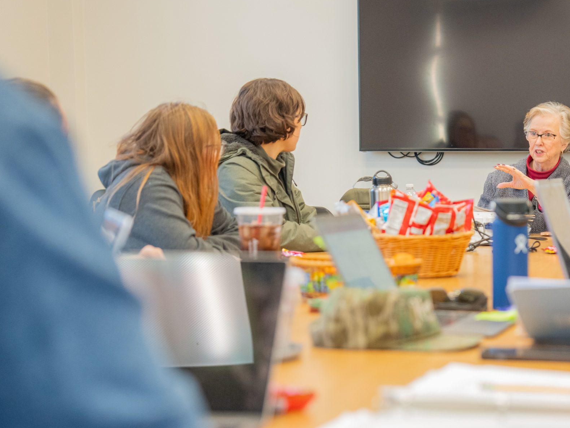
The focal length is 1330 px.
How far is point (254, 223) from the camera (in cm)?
265.2
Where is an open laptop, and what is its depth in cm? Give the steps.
Location: (215, 328)
Edge pixels: (182, 252), (258, 427)
Span in pixels = √((258 - 182)² + (427 - 252)²) = 191 px
True span ≈ 25.7 cm
Distance = focal length · true span / span in pixels = 1330 · 25.7 / 191 = 179.0 cm
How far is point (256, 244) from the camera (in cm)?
266.5
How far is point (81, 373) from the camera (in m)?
1.148
